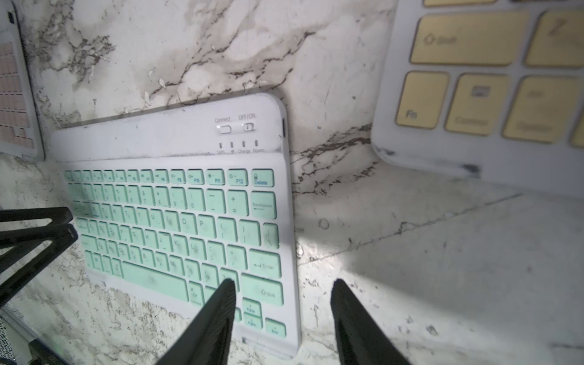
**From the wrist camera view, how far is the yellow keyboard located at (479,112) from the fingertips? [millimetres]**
104 mm

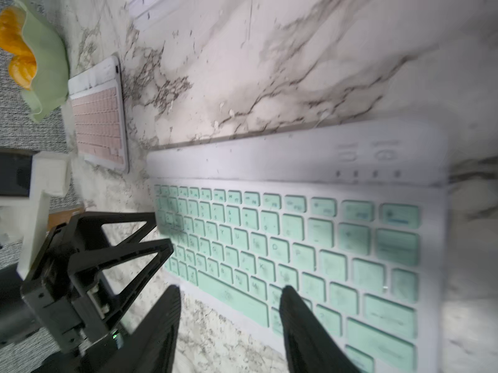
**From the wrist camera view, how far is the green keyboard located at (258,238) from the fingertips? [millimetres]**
69 mm

